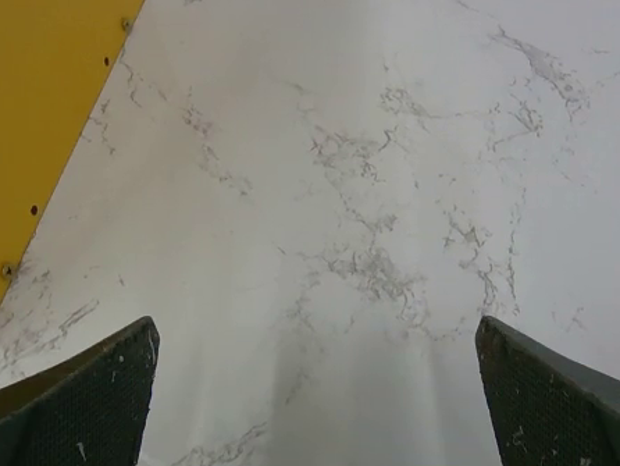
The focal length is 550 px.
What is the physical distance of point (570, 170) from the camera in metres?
0.255

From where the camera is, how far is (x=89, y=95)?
0.954 feet

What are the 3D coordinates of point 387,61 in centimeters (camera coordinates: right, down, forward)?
(4.3, -9.4, 30.3)

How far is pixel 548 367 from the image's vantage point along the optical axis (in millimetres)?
103

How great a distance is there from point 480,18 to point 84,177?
236 mm

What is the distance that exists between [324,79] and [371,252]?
0.365 feet

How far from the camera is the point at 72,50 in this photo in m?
0.273

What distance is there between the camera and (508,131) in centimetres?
27.0

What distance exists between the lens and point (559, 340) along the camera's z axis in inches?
8.27

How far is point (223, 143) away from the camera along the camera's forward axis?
278 millimetres

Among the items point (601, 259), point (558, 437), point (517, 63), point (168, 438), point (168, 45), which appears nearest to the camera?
point (558, 437)

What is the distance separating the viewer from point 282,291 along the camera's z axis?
230mm

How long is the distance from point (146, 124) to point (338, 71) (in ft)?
0.350

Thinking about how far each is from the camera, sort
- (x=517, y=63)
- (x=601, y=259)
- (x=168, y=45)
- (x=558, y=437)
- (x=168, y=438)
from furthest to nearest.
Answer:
(x=168, y=45) > (x=517, y=63) > (x=601, y=259) > (x=168, y=438) > (x=558, y=437)

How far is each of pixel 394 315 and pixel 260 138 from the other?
0.379 feet

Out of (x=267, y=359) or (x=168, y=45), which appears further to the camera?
(x=168, y=45)

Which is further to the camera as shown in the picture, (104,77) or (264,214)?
(104,77)

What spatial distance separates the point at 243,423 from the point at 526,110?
0.671 ft

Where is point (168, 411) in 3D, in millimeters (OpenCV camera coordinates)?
(-54, 68, 205)

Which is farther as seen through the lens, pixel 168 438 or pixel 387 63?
pixel 387 63

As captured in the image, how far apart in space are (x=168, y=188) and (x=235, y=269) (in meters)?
0.058

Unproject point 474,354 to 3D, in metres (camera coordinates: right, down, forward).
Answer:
(0.065, 0.047, 0.210)

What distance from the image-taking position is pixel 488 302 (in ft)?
0.726
